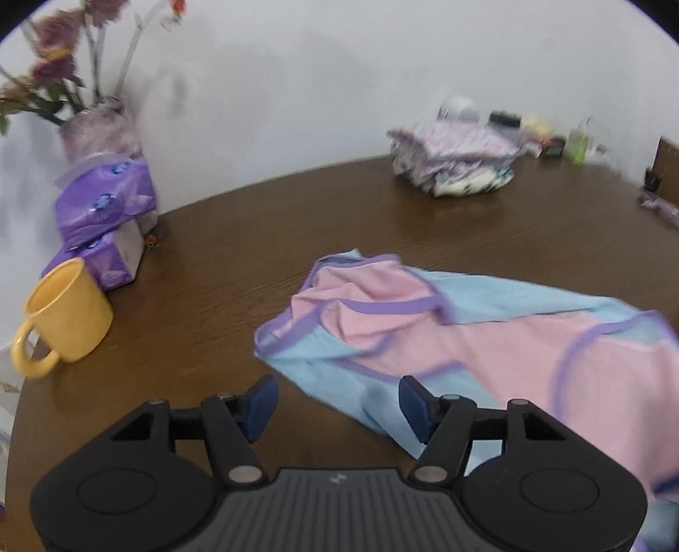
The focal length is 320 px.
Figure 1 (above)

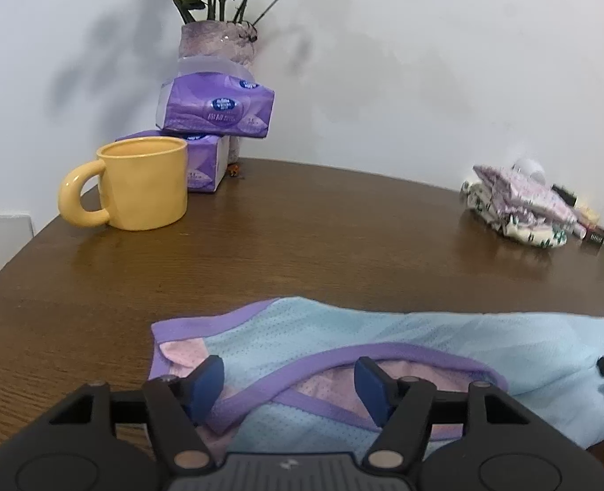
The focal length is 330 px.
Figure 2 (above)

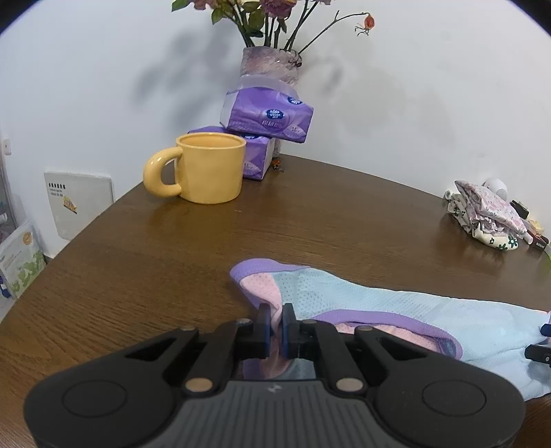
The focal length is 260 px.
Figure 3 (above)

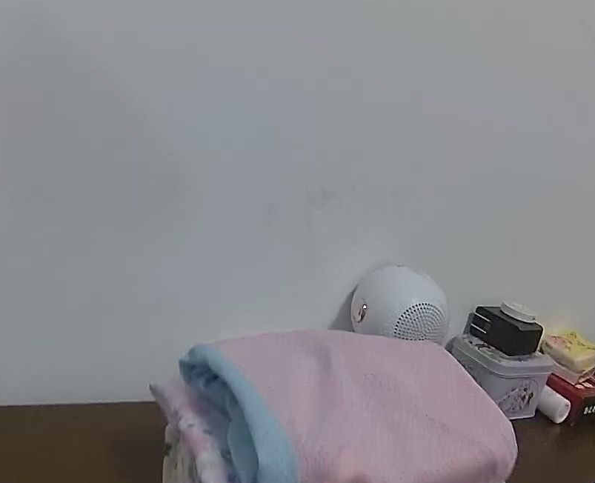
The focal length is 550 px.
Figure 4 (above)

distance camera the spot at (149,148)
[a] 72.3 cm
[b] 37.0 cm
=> b
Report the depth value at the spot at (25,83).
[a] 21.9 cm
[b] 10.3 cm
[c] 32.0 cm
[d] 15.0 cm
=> c
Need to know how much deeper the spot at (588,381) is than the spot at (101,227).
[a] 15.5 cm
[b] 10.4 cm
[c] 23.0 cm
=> c
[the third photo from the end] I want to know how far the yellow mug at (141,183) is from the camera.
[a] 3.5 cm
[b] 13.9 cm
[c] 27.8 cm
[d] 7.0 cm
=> c
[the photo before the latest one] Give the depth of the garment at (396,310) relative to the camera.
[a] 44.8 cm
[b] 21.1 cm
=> b
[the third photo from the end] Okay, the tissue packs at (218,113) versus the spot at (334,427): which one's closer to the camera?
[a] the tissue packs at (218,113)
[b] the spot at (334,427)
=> b
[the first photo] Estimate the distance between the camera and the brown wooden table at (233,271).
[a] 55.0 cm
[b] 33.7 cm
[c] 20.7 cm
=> b
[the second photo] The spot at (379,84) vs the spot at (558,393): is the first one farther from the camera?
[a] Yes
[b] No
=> a
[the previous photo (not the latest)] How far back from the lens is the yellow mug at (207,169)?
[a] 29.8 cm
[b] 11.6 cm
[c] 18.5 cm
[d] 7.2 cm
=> a
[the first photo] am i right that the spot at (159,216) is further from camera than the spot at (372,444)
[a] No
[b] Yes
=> b
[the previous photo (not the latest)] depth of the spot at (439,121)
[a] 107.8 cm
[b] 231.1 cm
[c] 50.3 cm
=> c
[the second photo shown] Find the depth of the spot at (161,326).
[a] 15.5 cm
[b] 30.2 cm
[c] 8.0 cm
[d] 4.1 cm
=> a
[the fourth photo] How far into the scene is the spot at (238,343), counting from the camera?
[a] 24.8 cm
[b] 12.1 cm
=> a
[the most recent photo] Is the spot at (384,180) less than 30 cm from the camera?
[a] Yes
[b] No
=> b
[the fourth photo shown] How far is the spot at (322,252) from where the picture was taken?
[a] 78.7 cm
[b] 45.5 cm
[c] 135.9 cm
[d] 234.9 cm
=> b
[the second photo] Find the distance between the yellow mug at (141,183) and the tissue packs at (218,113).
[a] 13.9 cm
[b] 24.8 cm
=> a
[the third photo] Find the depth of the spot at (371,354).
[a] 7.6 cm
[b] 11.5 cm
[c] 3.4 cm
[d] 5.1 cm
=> a
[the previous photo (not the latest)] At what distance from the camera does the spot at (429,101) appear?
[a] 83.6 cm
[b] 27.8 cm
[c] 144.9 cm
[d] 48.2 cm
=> d
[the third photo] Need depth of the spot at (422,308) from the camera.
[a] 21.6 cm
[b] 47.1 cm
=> a
